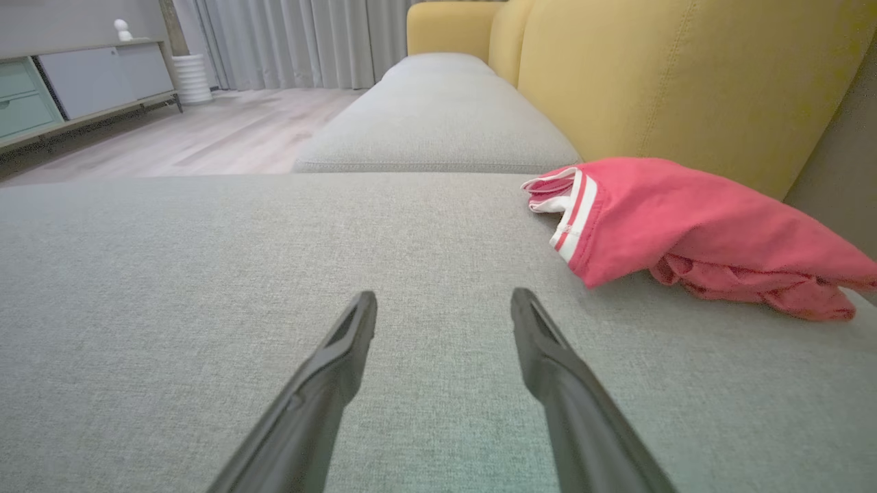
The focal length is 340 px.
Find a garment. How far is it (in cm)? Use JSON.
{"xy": [662, 218], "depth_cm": 20.4}
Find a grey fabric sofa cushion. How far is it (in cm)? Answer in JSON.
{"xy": [442, 118], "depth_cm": 68.1}
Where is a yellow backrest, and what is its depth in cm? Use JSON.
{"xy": [701, 83], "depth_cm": 45.3}
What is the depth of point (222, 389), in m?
0.17
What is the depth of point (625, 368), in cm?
18.2
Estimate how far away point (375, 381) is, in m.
0.17
